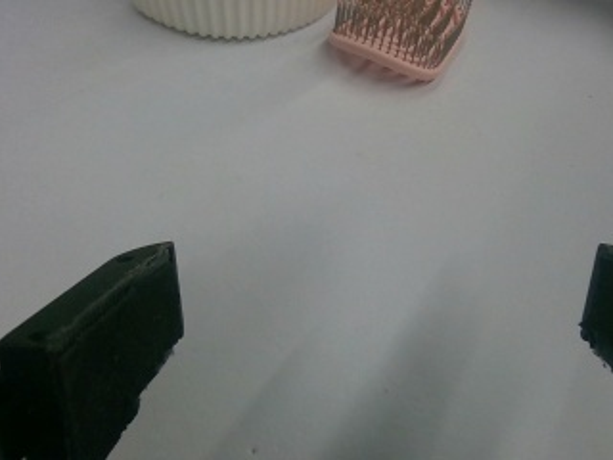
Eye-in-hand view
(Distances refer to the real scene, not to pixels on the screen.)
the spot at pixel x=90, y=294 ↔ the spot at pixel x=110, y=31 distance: 23.2 cm
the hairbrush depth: 24.5 cm
